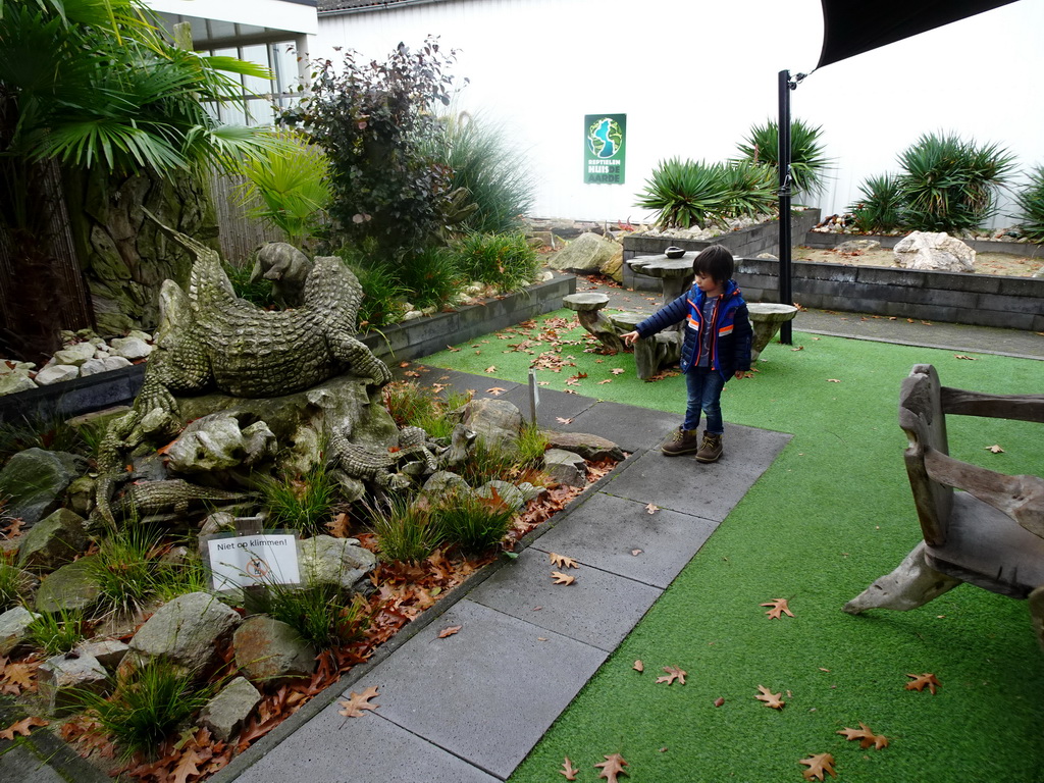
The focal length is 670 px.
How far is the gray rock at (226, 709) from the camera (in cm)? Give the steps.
Edge pixels: (253, 685), (210, 731)
True size ~ 23.8 cm
Size in pixels = sqrt((253 - 210)**2 + (731 - 685)**2) = 63 px
Depth = focal length * true size / size in pixels = 670 * 23.8 / 63 = 253.1 cm
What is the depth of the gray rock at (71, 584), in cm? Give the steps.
Edge pixels: (36, 591), (100, 591)
True size ~ 29.8 cm
Size in pixels = 100 - 36 = 64 px
Depth = focal length * true size / size in pixels = 670 * 29.8 / 64 = 312.0 cm
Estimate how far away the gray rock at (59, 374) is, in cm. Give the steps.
Edge pixels: (35, 377), (79, 369)
True size ~ 33.7 cm
Size in pixels = sqrt((79 - 35)**2 + (377 - 369)**2) = 45 px
Depth = focal length * true size / size in pixels = 670 * 33.7 / 45 = 501.8 cm
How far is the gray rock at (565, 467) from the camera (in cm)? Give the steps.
Edge pixels: (543, 467), (586, 467)
True size ~ 28.5 cm
Size in pixels = 586 - 543 = 43 px
Depth = focal length * true size / size in pixels = 670 * 28.5 / 43 = 444.1 cm
